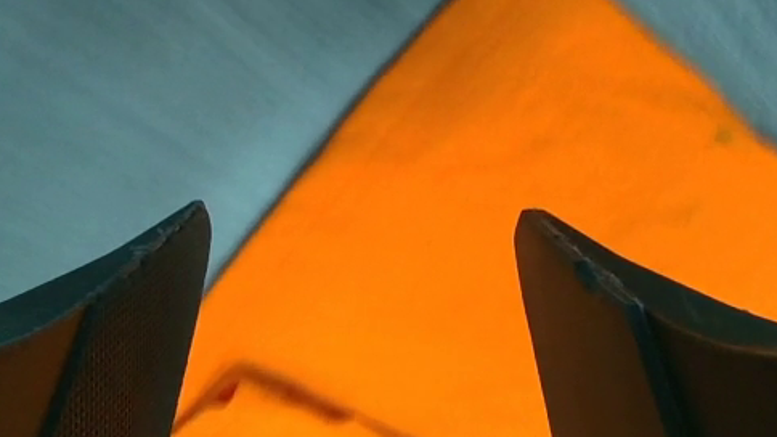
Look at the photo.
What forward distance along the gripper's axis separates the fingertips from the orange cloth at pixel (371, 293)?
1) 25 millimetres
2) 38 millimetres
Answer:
1) 25 millimetres
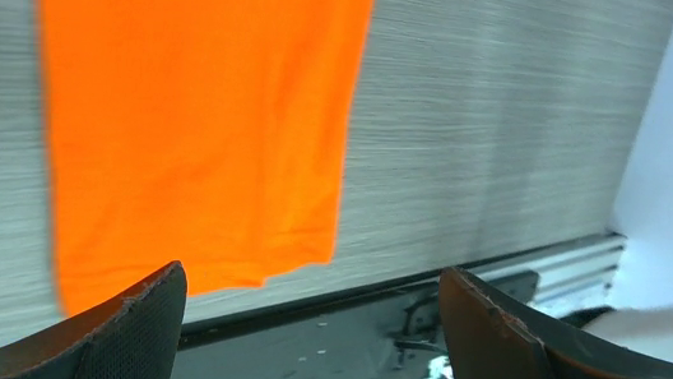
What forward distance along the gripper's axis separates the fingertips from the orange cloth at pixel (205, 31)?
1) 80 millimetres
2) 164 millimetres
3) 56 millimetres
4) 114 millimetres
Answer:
2) 164 millimetres
